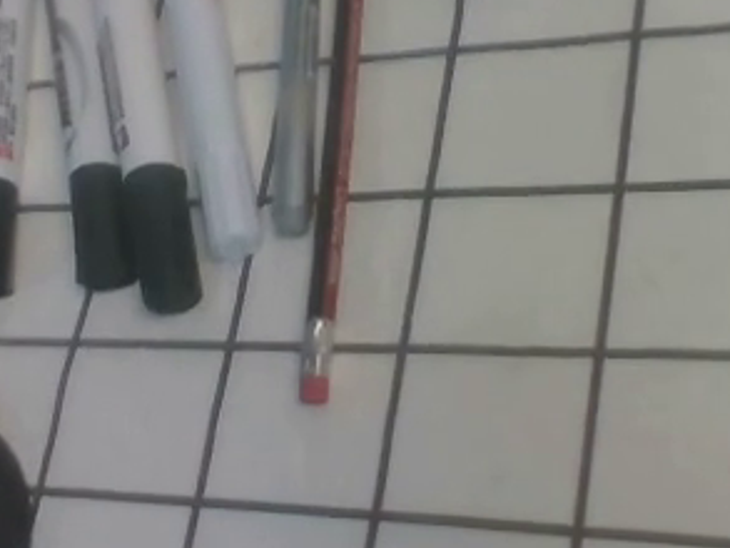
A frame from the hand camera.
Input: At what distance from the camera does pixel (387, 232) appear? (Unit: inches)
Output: Maybe 14.3 in.
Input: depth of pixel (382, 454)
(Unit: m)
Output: That's 0.340 m.
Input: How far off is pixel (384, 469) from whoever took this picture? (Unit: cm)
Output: 33.9 cm.
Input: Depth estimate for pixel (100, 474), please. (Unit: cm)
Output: Around 37.4 cm.
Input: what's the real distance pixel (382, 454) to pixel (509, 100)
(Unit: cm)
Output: Straight line: 9.1 cm.
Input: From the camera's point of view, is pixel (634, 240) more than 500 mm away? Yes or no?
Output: no
